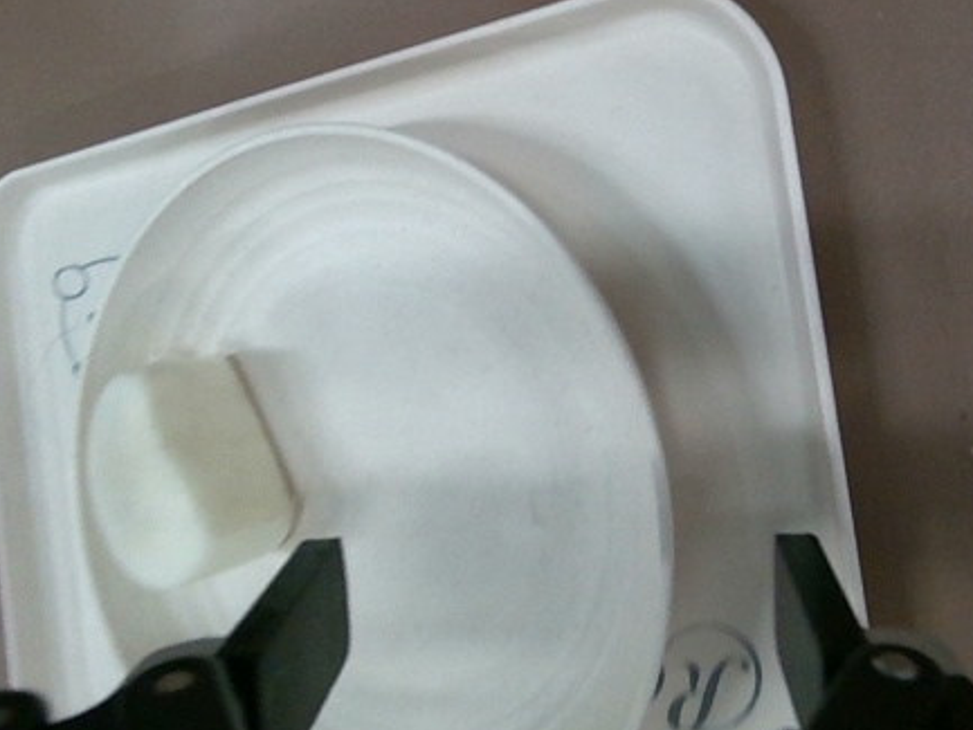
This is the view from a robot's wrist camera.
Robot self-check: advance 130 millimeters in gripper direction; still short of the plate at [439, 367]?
Nope.
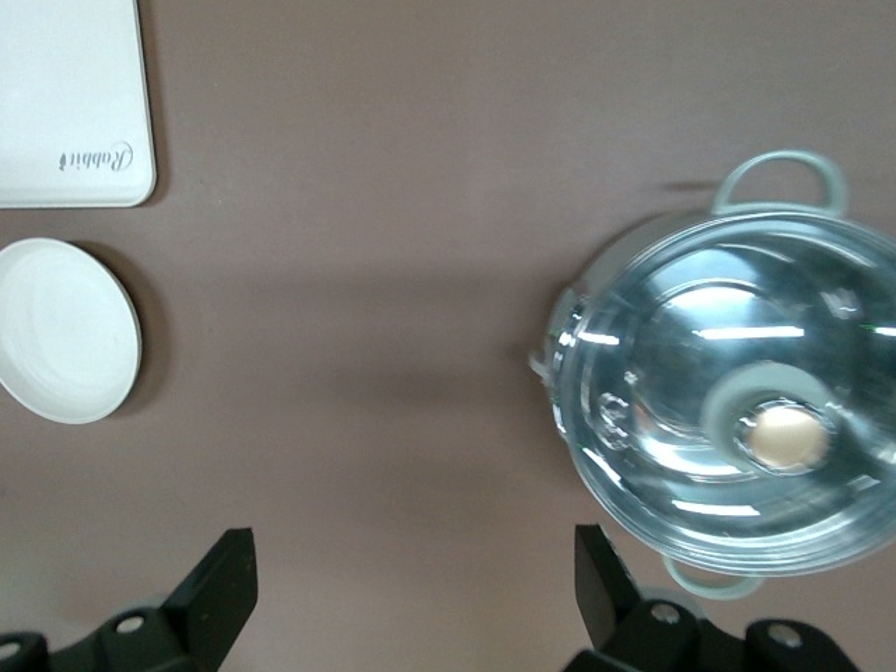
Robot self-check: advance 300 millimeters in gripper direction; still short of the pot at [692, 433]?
Nope.
